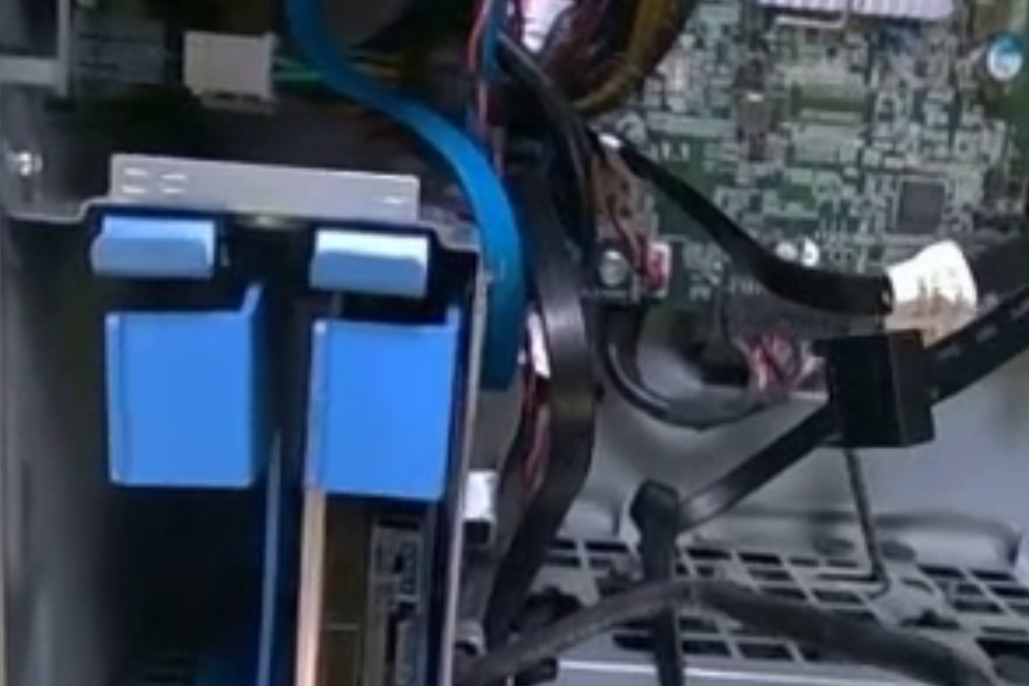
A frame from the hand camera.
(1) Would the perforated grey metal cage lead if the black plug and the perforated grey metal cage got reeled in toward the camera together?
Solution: No.
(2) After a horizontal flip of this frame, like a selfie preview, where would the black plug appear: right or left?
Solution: Left.
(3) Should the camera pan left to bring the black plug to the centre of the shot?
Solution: No.
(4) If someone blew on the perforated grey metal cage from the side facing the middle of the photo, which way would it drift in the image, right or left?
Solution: Right.
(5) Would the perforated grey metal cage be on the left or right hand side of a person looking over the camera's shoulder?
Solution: Right.
